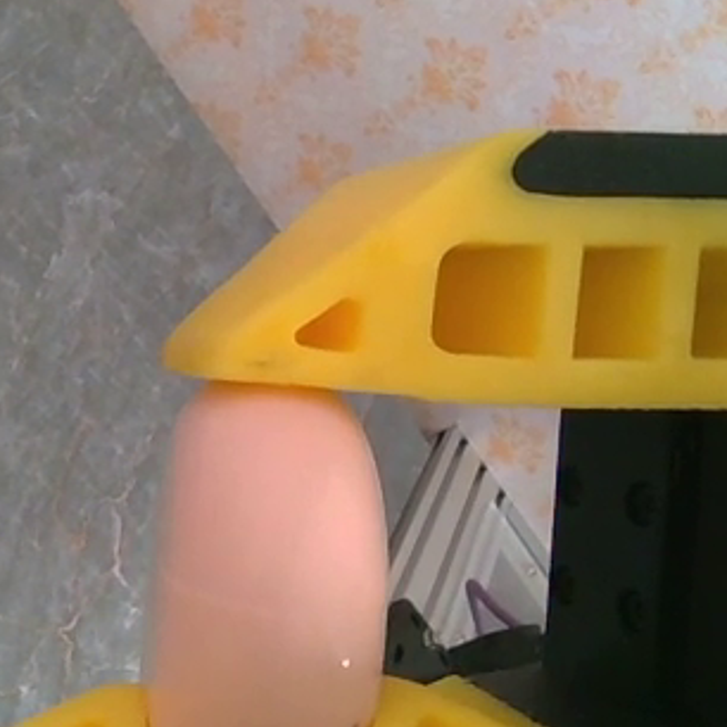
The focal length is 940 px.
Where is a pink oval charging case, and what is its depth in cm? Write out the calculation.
Pixel: (269, 597)
Endpoints: (151, 616), (383, 640)
Apparent span = sqrt((383 - 151)^2 + (640 - 616)^2) = 233 px
True span: about 2.0 cm
Distance = focal length * true span / apparent span = 940 * 2.0 / 233 = 8.1 cm
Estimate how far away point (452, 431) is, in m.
0.80
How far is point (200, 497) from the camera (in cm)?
8.0
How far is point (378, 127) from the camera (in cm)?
70.9
